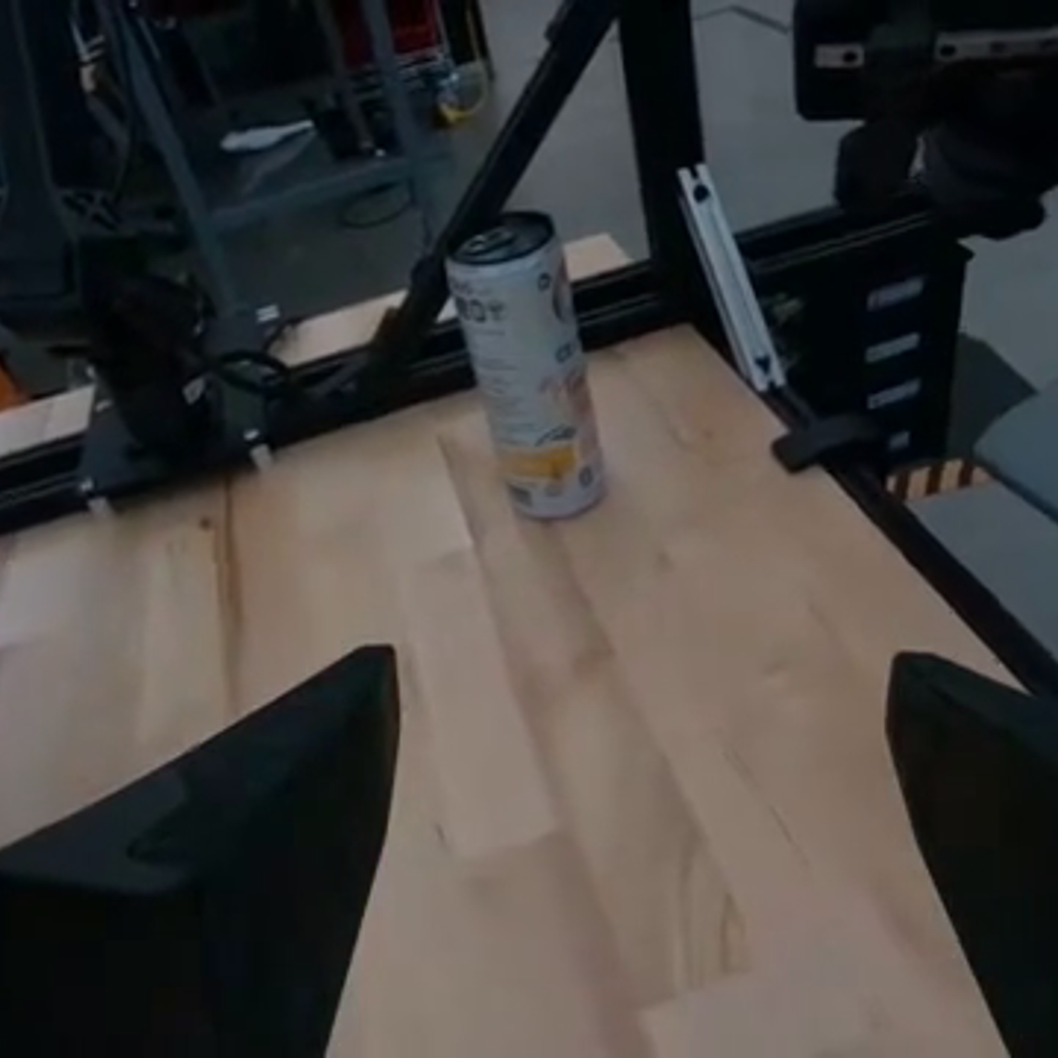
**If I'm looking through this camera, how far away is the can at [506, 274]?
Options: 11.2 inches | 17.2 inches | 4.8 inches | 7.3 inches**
17.2 inches

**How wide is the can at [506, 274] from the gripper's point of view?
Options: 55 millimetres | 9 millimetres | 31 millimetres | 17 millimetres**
55 millimetres

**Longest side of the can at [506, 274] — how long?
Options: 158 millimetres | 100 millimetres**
158 millimetres

